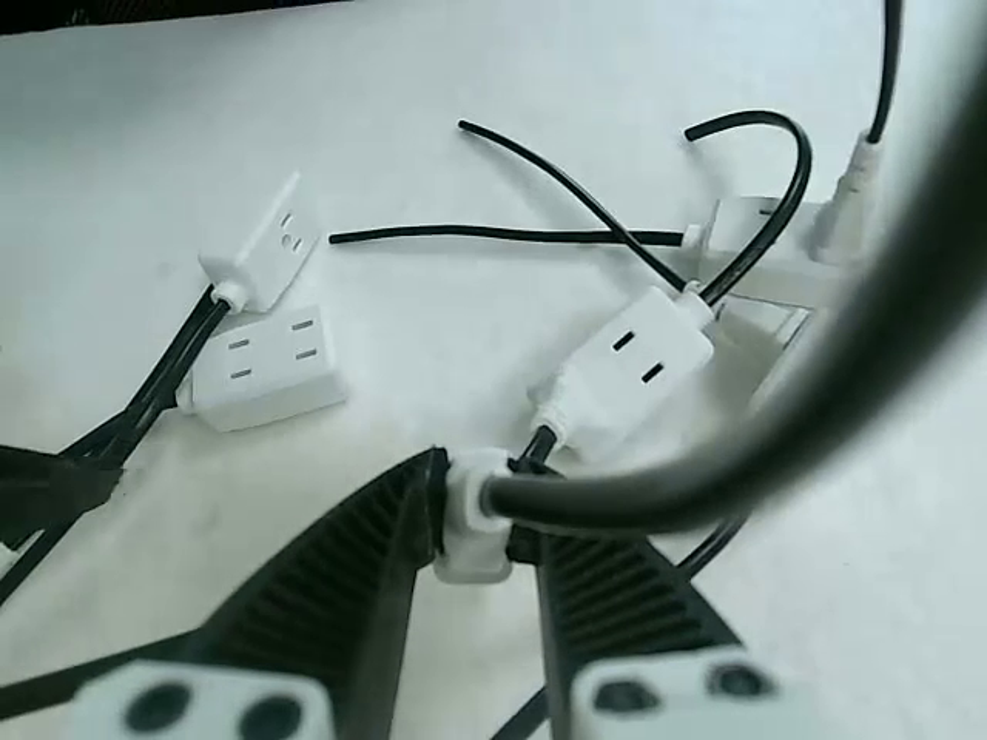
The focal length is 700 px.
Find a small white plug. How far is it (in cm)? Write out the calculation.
Position in the image: (471, 521)
Endpoints: (472, 452), (472, 583)
Apparent size = 583 − 452 = 131 px
Actual size ≈ 2.4 cm
Distance from the camera = focal length × actual size ÷ apparent size = 700 × 2.4 ÷ 131 = 12.8 cm
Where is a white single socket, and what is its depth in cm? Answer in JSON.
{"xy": [633, 363], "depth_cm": 19.2}
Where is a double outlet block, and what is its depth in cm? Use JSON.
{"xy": [266, 367], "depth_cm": 22.5}
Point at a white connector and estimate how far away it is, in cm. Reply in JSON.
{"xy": [845, 208], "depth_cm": 19.1}
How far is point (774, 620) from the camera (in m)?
0.182
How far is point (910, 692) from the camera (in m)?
0.170
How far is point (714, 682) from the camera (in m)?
0.076
